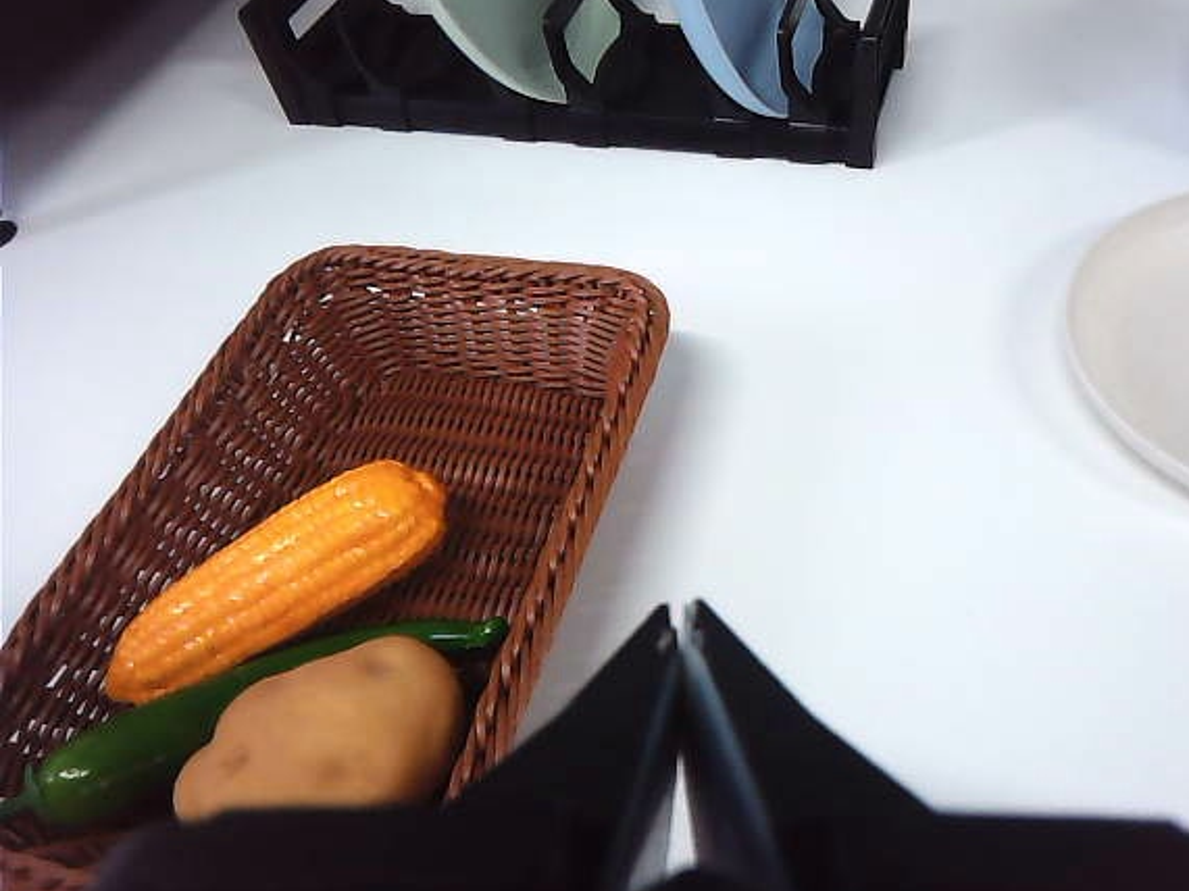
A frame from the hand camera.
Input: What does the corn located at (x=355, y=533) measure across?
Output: 0.043 metres.
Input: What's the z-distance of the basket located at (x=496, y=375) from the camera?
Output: 0.459 metres.
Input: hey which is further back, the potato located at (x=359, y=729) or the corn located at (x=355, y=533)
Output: The corn.
